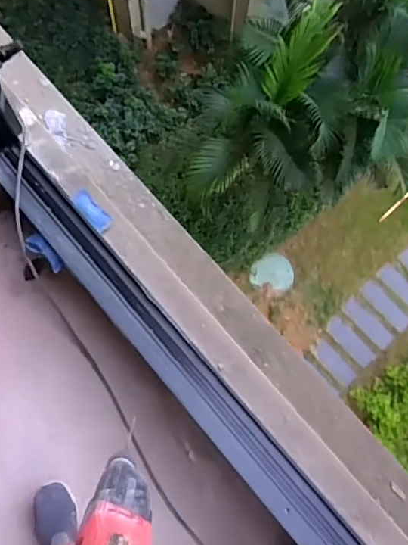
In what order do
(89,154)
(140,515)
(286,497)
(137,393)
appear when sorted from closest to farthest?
(140,515), (286,497), (137,393), (89,154)

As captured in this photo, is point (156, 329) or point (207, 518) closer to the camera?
point (156, 329)

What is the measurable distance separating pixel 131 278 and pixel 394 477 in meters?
0.824

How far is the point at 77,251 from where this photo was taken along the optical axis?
1220mm

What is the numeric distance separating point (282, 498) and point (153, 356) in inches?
16.23

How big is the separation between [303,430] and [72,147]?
104.9cm

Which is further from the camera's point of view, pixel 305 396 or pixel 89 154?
pixel 89 154

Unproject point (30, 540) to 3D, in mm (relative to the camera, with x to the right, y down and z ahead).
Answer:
(-445, 683, 1276)

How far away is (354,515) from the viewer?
1070mm

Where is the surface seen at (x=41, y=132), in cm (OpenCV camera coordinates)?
(-44.1, -37.8, 132.8)

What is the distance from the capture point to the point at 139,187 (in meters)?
1.477

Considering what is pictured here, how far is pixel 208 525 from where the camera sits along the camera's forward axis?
1.262 metres

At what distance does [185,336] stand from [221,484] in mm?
414

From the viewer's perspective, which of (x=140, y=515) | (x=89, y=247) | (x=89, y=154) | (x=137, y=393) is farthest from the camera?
(x=89, y=154)

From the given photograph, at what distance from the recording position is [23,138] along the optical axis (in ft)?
4.165

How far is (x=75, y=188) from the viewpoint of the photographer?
126.6cm

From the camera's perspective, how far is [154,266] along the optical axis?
122.1cm

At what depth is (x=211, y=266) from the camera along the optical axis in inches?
55.03

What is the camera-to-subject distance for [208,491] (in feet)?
4.179

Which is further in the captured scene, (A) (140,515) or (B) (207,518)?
(B) (207,518)

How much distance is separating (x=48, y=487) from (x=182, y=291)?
1.919ft

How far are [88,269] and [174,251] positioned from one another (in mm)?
290

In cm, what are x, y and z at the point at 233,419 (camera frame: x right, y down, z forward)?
(6.5, 32.8, 111.0)
